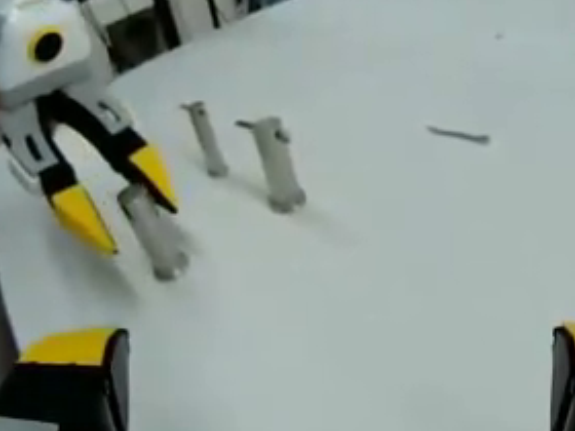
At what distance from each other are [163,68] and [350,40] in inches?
11.39

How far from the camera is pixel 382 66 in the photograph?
0.457 m

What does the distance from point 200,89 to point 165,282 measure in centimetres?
31.5

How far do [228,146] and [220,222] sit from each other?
10.5 centimetres

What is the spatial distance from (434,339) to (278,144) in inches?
5.87

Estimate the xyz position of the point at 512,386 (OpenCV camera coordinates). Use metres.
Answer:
(0.099, 0.083, 0.171)

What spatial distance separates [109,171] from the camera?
41.1 cm

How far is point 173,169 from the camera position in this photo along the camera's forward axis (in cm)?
38.6

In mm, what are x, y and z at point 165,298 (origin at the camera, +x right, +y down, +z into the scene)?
(-77, 54, 266)

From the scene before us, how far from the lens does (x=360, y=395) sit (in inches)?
7.54

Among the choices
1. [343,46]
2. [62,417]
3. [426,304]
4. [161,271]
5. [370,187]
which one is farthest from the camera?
[343,46]

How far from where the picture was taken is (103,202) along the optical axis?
368mm

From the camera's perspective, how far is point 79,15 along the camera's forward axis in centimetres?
24.4

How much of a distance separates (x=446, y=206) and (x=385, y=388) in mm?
132

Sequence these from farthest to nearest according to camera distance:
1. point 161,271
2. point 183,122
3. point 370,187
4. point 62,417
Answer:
point 183,122 > point 370,187 > point 161,271 > point 62,417

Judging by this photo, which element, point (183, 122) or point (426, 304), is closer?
point (426, 304)

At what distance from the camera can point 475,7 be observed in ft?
1.855

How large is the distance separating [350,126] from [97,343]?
31.2 cm

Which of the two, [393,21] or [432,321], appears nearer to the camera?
[432,321]

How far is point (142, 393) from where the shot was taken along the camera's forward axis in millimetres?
215

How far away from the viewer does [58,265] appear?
0.312 meters

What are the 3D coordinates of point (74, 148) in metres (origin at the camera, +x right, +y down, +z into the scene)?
(-0.255, -0.070, 0.474)

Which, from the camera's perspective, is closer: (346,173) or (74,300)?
(74,300)
